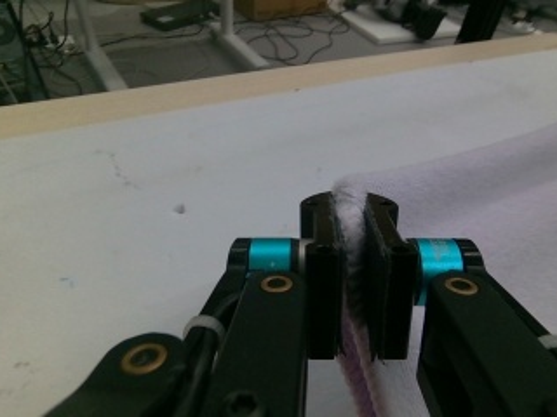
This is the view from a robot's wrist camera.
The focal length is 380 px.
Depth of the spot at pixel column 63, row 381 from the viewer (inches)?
The spot at pixel column 63, row 381 appears at a camera distance of 5.3 in.
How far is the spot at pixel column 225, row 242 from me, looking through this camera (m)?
From the lens, the spot at pixel column 225, row 242 is about 0.183 m away.
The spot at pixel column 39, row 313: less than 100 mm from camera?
No
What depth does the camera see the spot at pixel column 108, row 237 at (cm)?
The z-distance from the camera to the spot at pixel column 108, row 237 is 18.2 cm.
